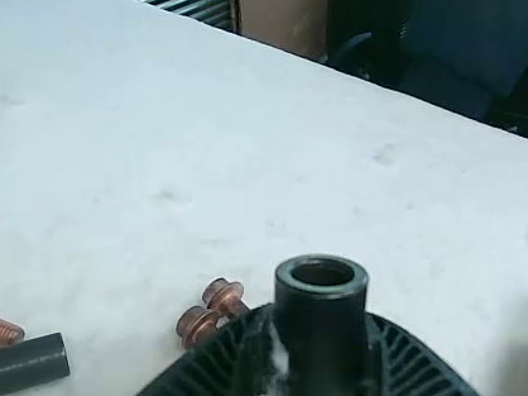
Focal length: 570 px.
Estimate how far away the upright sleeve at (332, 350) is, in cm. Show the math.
Physical size ≈ 2.2 cm
Edges: (271, 346), (367, 353)
Size in pixels = √((367 - 271)² + (353 - 346)²) = 96 px
Distance = focal length × physical size / size in pixels = 570 × 2.2 / 96 = 13.1 cm
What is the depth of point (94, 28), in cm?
47.7
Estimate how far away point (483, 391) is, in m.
0.255
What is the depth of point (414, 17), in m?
0.476
